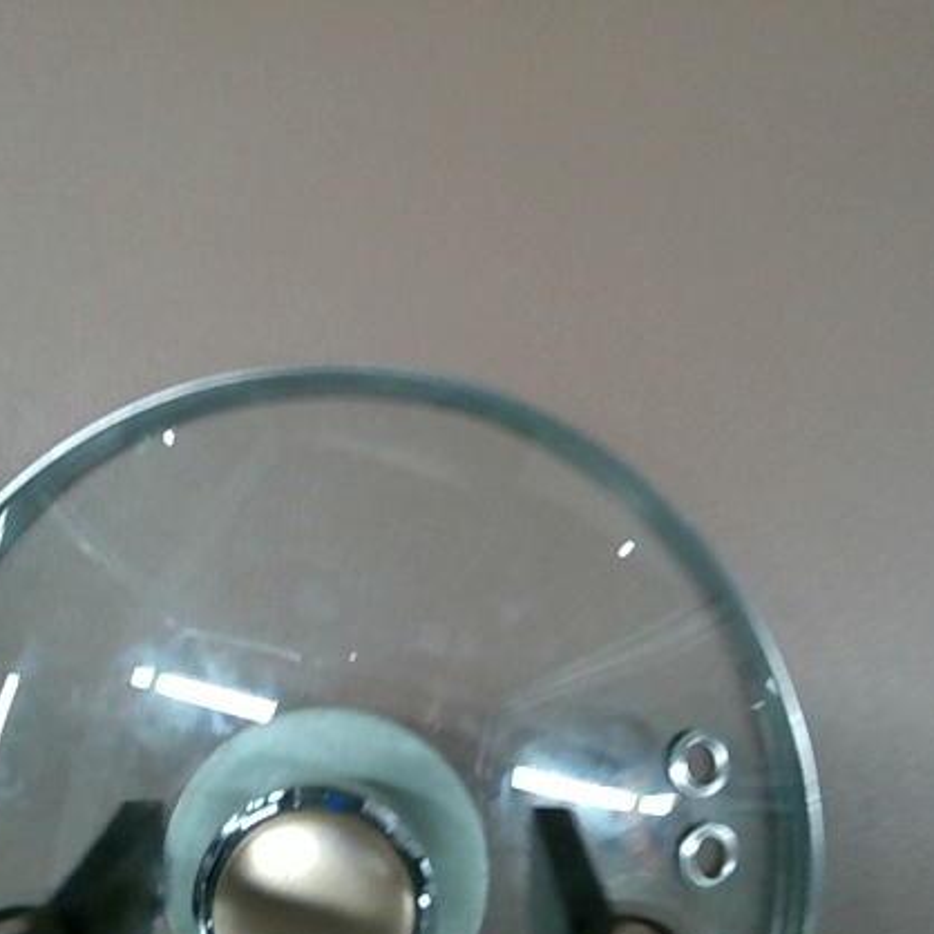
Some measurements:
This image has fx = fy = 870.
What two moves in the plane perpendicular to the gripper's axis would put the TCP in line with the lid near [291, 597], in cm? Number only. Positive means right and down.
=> (-1.8, -4.3)
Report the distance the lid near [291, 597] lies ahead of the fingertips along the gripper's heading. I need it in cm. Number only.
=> 6.4
